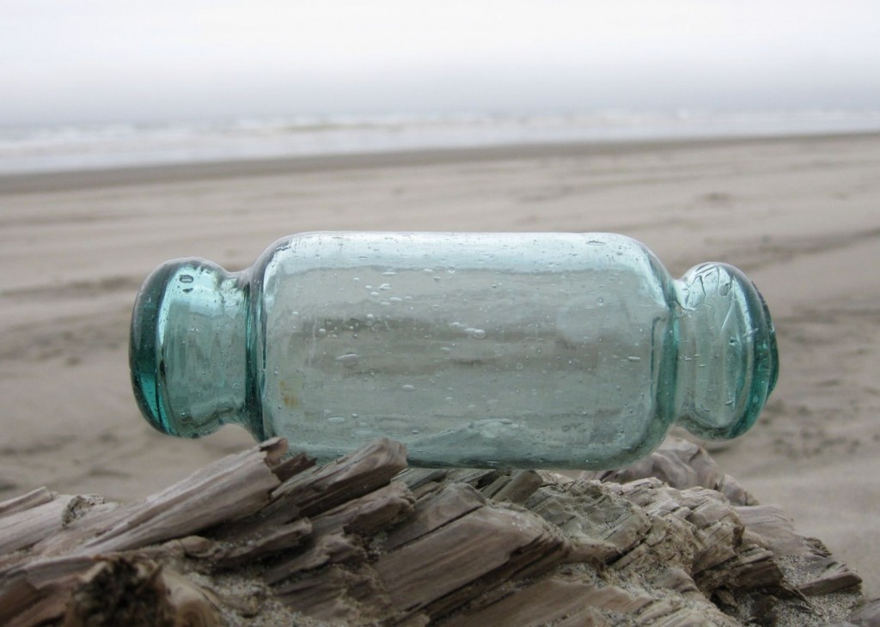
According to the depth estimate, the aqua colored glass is 29.0 centimeters from the camera.
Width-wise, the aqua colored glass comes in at 4.9 centimeters.
